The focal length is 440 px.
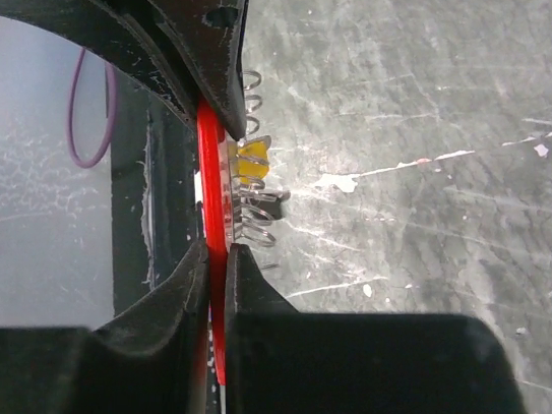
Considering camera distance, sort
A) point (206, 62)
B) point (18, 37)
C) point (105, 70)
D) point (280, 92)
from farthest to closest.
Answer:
1. point (18, 37)
2. point (105, 70)
3. point (280, 92)
4. point (206, 62)

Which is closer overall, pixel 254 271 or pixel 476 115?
pixel 254 271

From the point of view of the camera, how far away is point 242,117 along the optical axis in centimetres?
16.1

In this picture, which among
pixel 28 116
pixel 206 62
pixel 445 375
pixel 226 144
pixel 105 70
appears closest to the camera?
pixel 445 375

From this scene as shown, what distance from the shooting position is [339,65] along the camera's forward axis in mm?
356

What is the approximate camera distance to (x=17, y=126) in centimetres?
55.7

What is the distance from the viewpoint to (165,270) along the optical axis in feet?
1.343

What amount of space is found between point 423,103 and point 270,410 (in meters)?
0.322

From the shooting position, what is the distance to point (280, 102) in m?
0.377

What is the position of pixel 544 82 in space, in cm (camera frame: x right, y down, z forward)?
(16.9, -7.9, 28.9)

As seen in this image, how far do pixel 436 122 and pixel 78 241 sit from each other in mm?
375

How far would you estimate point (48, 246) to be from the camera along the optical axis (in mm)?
492

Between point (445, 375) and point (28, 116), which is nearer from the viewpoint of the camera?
point (445, 375)

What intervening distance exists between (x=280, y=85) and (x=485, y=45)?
0.156m

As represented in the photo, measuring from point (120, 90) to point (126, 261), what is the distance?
187mm

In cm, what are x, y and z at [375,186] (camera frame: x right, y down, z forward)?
(7.2, -1.5, 33.0)

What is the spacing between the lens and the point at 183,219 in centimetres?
40.8

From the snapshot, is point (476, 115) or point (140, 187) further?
point (140, 187)

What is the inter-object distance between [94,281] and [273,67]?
282 mm

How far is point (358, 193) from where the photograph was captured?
335 millimetres

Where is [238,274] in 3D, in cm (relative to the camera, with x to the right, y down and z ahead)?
(-0.9, 1.6, 10.8)

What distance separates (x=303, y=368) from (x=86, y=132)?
1.687 ft

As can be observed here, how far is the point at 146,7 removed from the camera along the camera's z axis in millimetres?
97
